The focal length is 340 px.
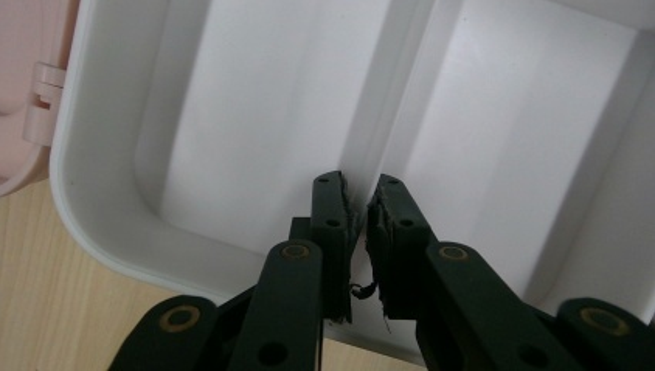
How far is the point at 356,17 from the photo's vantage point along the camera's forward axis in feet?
0.513

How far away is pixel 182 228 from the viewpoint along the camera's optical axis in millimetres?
176

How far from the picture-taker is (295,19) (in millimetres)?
158

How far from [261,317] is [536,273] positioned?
0.561 feet

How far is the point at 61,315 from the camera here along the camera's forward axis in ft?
0.766

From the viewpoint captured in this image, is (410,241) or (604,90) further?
(604,90)

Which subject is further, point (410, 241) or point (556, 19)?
point (556, 19)

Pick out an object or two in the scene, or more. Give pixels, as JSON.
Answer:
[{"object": "white box", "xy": [98, 232]}]

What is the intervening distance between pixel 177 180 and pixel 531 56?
18.4cm

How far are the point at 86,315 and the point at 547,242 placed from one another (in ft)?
0.966

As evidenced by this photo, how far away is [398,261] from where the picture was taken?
0.080m

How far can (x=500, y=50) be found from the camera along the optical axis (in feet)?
0.520

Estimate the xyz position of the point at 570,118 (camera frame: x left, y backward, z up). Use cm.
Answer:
(-11.8, -16.3, 3.2)

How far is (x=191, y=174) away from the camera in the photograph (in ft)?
0.565

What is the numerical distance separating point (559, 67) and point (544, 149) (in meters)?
0.039

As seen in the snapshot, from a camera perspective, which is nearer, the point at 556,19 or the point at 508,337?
the point at 508,337

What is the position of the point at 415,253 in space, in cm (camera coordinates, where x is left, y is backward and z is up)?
(-2.1, -7.9, -1.6)

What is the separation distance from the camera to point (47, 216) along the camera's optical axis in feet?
0.728
